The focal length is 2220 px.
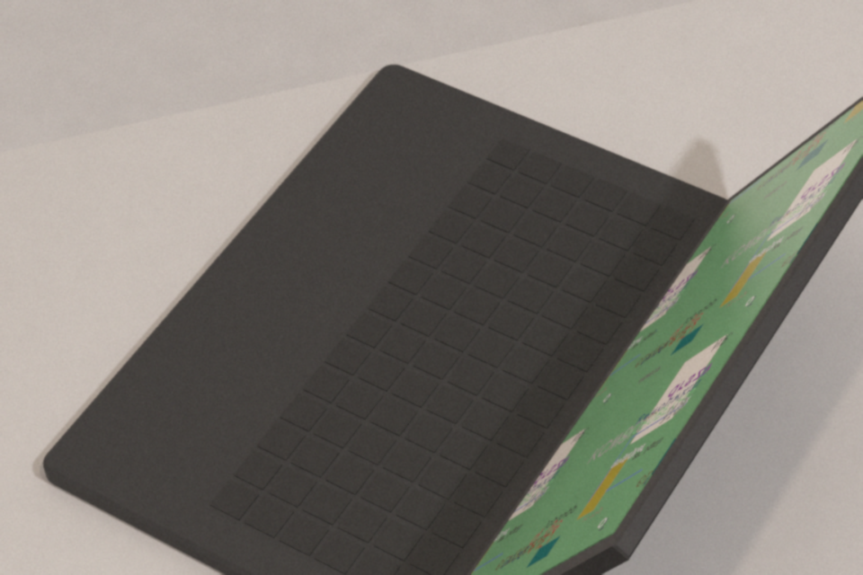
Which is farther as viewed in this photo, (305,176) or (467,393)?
(305,176)

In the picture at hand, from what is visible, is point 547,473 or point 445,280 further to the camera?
point 445,280

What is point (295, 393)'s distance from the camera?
104.8cm

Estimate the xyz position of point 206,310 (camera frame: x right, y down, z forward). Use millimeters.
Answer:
(-110, 11, 1082)

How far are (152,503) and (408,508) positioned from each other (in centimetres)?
11.7

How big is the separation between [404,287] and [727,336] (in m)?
0.240

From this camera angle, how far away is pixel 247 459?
102.3cm

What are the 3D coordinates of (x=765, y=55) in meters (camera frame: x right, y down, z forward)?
(0.180, -0.125, 1.198)

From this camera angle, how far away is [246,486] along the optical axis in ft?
3.329

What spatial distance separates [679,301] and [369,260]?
0.164 m

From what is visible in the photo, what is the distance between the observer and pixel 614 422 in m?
0.949

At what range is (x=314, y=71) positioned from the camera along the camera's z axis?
229.1 cm

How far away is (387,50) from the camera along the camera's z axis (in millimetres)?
2307

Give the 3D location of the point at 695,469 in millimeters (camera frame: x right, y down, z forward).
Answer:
(122, 84, 1027)

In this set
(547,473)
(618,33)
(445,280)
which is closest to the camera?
(547,473)

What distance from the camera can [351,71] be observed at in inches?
90.13

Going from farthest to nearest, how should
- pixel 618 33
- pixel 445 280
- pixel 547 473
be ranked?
pixel 618 33
pixel 445 280
pixel 547 473

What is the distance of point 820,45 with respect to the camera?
3.942 feet

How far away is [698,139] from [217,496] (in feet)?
1.078

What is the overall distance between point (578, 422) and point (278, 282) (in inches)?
6.83

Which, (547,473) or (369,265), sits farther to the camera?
(369,265)

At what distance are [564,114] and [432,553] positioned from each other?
290mm

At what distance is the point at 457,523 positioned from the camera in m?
0.997
